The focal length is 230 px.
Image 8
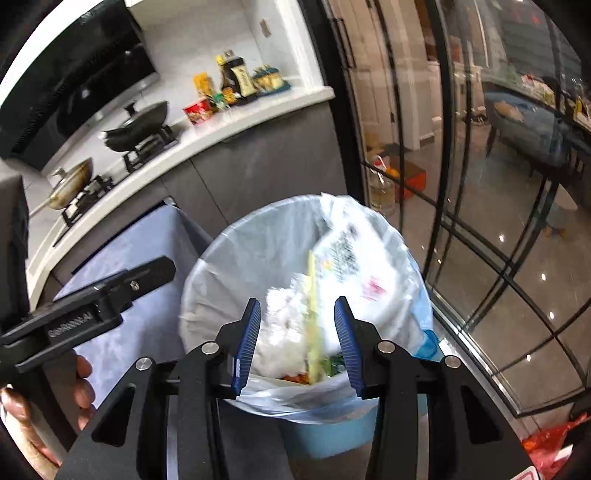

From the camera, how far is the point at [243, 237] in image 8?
Estimated at 12.0 inches.
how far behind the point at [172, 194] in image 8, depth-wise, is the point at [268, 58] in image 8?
The point at [268, 58] in image 8 sits 7.0 inches further back.
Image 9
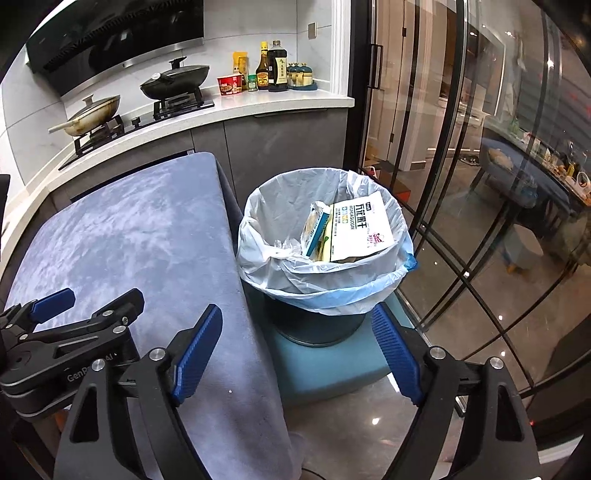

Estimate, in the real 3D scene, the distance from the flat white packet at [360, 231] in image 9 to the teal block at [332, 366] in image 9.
It's about 11.3 inches.
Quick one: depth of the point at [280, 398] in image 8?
I'd say 5.5 inches.
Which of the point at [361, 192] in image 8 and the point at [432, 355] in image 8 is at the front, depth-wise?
The point at [432, 355] in image 8 is closer.
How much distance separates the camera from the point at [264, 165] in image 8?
29.3 inches or so.
